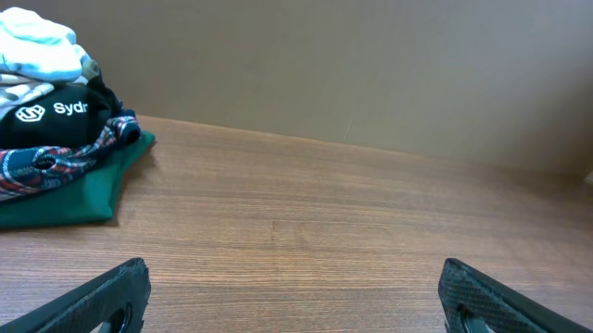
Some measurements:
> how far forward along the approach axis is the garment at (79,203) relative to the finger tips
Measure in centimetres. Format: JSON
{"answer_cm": 18.6}
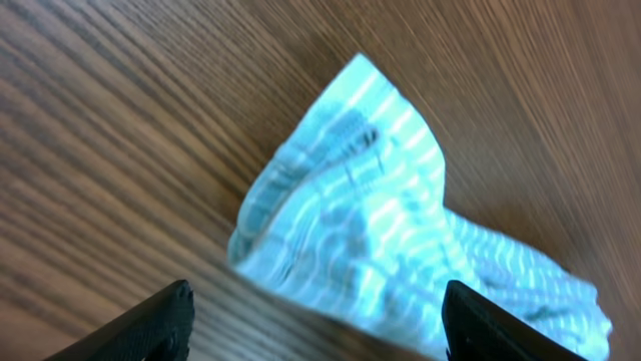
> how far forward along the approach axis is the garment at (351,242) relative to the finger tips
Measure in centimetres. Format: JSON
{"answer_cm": 4.5}
